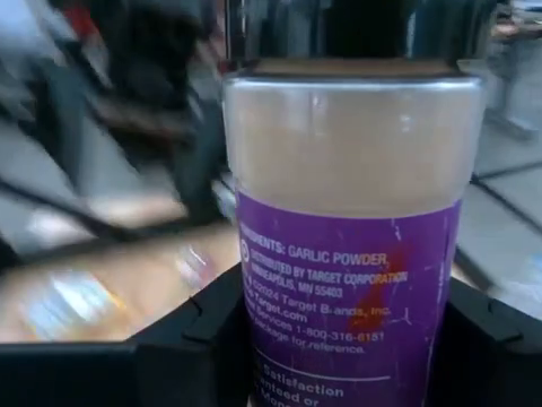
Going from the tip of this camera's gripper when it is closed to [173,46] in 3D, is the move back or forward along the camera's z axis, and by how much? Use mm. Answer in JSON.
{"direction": "forward", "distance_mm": 137}

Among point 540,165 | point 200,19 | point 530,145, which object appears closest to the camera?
point 200,19

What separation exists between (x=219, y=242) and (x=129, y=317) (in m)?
0.20

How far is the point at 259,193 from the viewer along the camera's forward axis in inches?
2.49

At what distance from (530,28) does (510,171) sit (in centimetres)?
88.7

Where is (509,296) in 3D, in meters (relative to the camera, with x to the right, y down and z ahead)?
(0.270, 0.105, 0.395)

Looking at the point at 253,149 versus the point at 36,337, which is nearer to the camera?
the point at 253,149

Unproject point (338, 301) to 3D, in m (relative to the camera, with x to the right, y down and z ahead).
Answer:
(0.011, 0.017, 0.061)

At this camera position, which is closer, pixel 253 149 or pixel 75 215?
pixel 253 149

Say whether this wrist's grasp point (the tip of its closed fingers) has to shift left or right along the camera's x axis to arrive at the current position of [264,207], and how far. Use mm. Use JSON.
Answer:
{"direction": "left", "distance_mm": 18}

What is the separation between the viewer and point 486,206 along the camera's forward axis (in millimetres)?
2009

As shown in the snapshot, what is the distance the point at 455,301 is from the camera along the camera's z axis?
7.1 centimetres

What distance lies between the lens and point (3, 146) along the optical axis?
3300 millimetres

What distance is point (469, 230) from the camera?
1871 mm

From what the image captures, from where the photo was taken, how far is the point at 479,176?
7.414ft

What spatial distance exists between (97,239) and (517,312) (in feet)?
2.44

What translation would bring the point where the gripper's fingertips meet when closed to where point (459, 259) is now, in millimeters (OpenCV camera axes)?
(276, 68, 441)

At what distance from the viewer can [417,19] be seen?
51 millimetres

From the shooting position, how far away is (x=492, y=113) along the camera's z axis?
115.67 inches

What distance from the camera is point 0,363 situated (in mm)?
36

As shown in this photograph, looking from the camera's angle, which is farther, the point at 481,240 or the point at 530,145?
the point at 530,145

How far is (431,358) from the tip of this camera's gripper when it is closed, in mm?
43

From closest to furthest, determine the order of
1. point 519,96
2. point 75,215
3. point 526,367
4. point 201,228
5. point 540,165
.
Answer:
point 526,367, point 75,215, point 201,228, point 540,165, point 519,96

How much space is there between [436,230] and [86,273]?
0.64 metres

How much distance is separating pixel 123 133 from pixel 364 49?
9.33 inches

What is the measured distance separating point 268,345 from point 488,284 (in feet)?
1.75

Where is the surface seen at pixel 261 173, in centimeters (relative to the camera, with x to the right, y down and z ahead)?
(-0.1, -0.5, 6.2)
